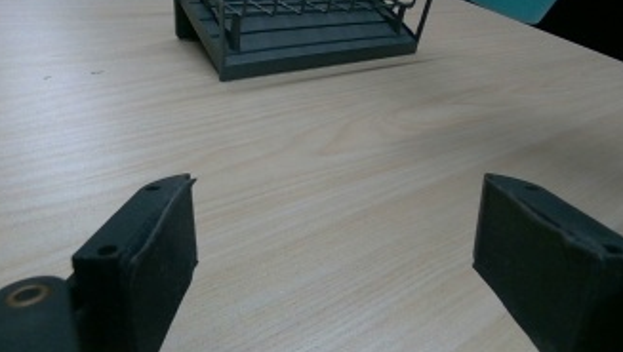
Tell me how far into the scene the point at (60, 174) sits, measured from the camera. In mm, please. About 207mm.
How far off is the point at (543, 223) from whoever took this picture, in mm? About 79mm.
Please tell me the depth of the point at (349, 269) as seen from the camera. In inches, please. About 7.5in.
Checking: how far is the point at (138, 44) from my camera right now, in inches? About 13.7in.
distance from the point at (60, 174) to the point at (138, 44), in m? About 0.180m.
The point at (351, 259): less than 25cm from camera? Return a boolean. True
